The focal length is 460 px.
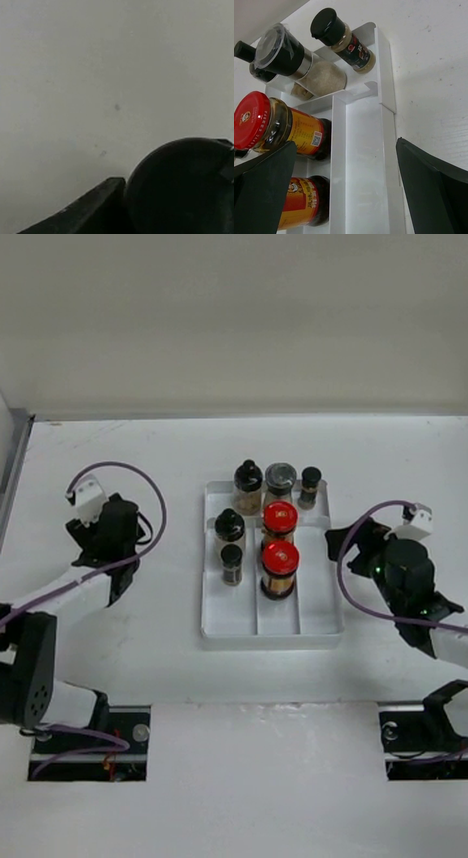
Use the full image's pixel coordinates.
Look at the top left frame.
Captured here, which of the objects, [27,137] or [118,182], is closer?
[118,182]

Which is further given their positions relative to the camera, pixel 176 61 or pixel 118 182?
pixel 176 61

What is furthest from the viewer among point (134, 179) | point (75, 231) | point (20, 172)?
point (20, 172)

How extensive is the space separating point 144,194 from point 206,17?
14.8 cm

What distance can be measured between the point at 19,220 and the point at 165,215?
0.119 meters

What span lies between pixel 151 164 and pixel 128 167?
99 millimetres

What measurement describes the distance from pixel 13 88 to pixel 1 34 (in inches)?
1.16

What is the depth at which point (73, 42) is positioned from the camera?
245 millimetres

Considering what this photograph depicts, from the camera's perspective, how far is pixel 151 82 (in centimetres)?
23.7

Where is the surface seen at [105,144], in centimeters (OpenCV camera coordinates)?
(-0.5, 1.3, 23.0)

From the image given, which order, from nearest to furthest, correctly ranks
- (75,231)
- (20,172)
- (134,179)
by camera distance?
(75,231), (134,179), (20,172)

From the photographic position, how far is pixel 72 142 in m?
0.231

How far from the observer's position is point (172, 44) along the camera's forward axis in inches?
9.54

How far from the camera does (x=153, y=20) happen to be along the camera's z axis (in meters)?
0.246

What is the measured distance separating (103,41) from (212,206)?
144 mm

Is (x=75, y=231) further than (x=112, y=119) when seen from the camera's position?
No

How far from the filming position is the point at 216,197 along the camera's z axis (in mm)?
119

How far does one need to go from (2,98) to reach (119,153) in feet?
0.206

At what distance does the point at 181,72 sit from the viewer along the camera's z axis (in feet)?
0.781

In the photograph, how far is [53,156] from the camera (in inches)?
9.05

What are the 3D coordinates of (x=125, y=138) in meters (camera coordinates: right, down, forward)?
(0.005, 0.011, 0.230)

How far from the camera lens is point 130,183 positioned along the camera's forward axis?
0.422 feet

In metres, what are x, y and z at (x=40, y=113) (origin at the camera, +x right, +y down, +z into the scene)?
(-0.036, -0.001, 0.236)
